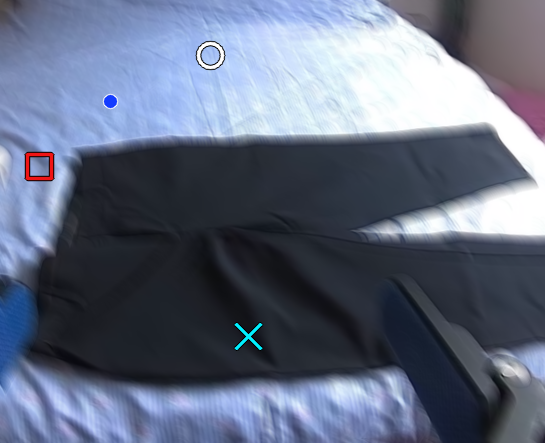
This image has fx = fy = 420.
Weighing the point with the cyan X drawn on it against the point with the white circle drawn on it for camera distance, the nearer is the point with the cyan X drawn on it.
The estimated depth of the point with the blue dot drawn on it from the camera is 0.900 meters.
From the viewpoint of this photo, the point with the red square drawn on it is 0.728 meters away.
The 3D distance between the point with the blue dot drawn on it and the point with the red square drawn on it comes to 0.262 meters.
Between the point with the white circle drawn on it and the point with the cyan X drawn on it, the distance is 0.844 meters.
